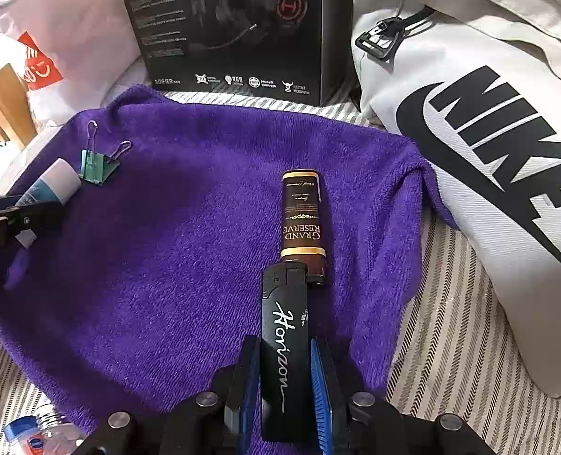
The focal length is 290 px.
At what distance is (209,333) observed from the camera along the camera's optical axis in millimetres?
135

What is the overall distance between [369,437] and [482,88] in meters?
0.152

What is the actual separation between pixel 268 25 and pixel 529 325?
10.93 inches

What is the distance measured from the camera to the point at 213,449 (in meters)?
0.055

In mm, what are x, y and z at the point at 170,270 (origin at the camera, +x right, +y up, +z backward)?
(-64, -24, -158)

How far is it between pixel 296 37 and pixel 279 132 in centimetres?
9.8

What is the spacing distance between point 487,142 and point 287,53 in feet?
0.590

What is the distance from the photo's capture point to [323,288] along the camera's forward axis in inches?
5.56

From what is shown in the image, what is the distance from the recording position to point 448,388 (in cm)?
11.1

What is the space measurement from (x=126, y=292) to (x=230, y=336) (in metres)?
0.072

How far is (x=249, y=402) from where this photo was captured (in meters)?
0.073

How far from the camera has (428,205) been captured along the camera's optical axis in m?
0.163

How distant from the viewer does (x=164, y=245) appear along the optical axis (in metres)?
0.168

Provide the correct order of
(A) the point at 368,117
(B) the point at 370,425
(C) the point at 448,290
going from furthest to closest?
(A) the point at 368,117, (C) the point at 448,290, (B) the point at 370,425

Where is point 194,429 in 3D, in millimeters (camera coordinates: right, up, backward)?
(-22, -48, -55)

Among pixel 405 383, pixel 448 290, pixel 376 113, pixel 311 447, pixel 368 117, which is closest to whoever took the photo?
pixel 311 447

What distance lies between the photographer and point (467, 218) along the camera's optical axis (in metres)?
0.133

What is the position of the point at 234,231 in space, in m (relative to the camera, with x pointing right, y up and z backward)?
(-0.027, -0.002, -0.169)

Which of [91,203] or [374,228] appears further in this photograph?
[91,203]

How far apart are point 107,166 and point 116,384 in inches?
6.78

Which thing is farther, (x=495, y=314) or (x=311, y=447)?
(x=495, y=314)

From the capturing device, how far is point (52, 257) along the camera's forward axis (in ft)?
0.567

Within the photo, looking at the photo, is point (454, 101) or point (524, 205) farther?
point (454, 101)
